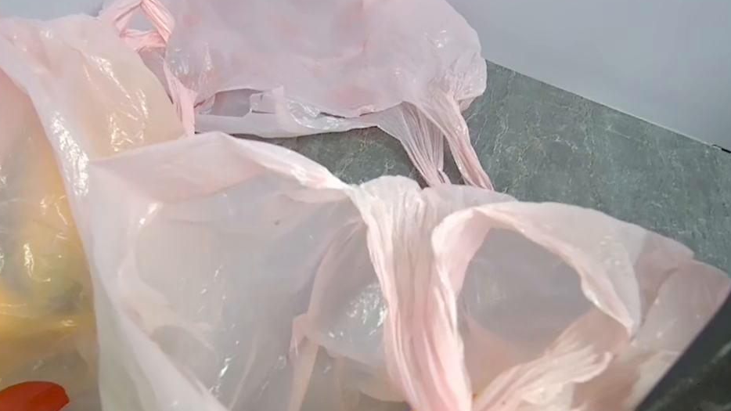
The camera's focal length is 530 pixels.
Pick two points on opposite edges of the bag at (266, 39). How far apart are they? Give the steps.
True size ~ 31.3 cm
Opposite edges: (105, 5), (484, 85)
Size in pixels = sqrt((484 - 105)**2 + (85 - 5)**2) = 387 px
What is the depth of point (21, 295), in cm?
26.1
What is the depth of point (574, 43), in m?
0.595
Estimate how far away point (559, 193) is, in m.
0.469
